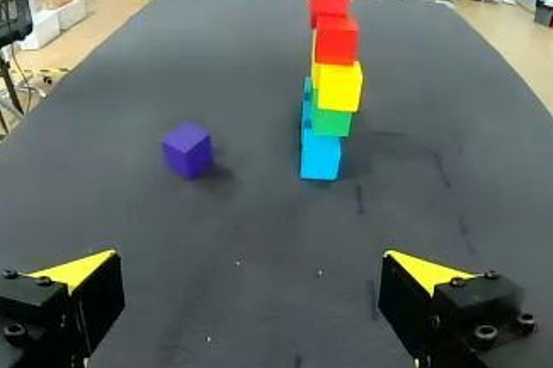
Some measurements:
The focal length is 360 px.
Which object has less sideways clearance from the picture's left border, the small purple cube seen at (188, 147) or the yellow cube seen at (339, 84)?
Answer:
the small purple cube
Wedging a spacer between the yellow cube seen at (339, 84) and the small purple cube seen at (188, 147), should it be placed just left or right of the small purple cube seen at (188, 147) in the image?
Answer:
right
